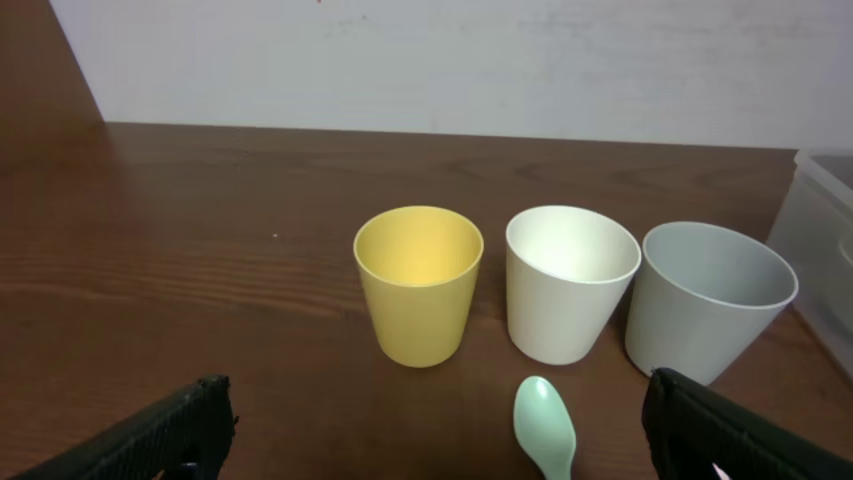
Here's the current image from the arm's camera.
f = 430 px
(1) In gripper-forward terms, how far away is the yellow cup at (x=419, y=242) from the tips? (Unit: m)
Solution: ~0.192m
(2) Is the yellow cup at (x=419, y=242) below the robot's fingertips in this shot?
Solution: no
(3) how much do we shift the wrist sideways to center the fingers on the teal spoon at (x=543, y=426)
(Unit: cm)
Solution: right: 6.4cm
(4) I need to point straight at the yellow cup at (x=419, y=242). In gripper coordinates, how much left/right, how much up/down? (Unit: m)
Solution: left: 0.007m, down: 0.057m
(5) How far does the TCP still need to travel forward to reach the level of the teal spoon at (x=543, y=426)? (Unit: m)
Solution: ~0.099m
